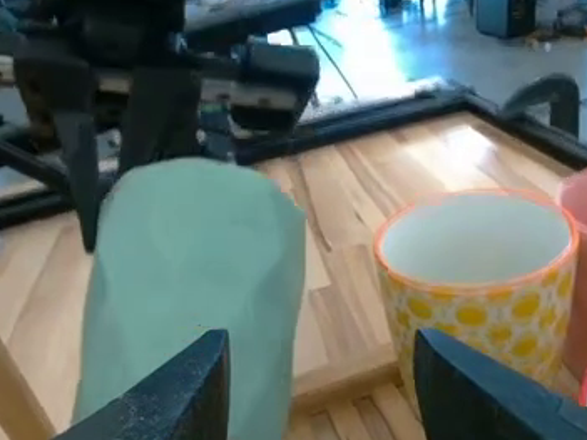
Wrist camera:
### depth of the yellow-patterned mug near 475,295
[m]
0.21 meters

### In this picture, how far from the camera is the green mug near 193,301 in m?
0.18 meters

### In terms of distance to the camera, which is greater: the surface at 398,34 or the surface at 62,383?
the surface at 398,34

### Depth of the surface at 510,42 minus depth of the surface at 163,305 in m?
4.26 meters

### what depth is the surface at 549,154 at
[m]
0.55 meters

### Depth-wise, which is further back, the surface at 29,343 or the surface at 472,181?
the surface at 472,181

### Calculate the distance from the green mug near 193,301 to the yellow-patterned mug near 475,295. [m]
0.11 meters

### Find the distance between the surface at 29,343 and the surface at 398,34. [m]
5.32 meters

